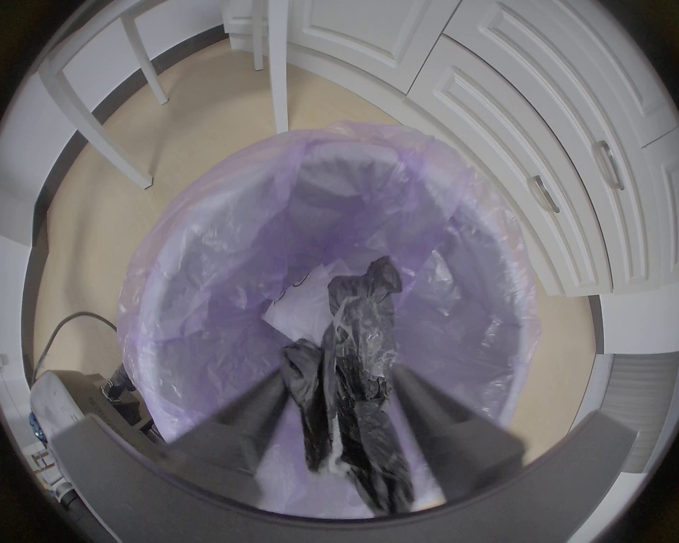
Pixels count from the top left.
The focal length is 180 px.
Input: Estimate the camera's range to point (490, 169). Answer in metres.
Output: Looking through the camera, point (490, 169) is about 0.333 m away.
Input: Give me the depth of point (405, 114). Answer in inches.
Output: Point (405, 114) is at a depth of 14.7 in.
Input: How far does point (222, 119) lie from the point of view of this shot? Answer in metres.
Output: From where the picture was taken, point (222, 119) is about 0.322 m away.
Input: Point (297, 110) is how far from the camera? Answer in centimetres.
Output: The estimated depth of point (297, 110) from the camera is 35.8 cm.
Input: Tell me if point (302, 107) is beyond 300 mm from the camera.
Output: Yes
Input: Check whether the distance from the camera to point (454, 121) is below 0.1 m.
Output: No
